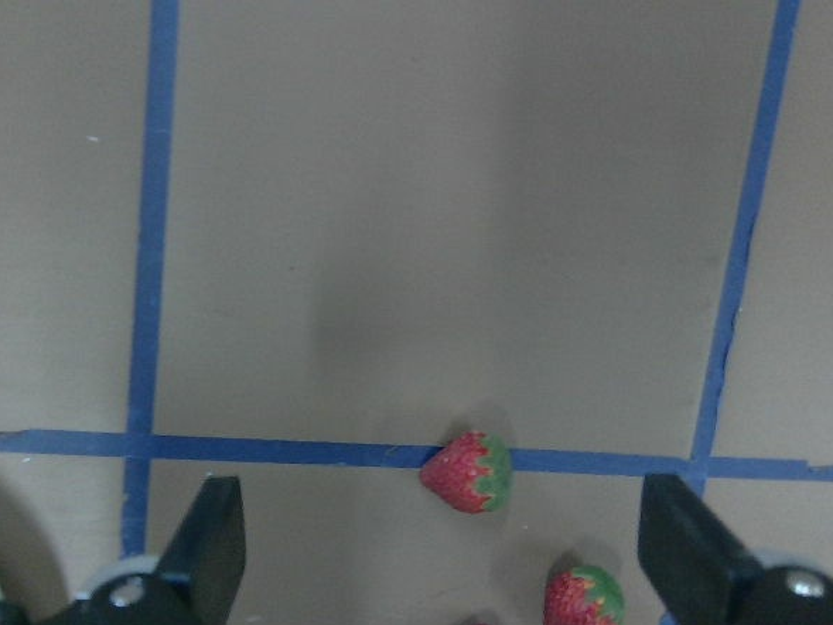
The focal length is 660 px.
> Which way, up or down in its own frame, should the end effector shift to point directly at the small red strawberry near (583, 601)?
down
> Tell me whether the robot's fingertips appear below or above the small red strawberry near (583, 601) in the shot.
above
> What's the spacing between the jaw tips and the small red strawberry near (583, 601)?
15cm
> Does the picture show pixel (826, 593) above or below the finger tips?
below
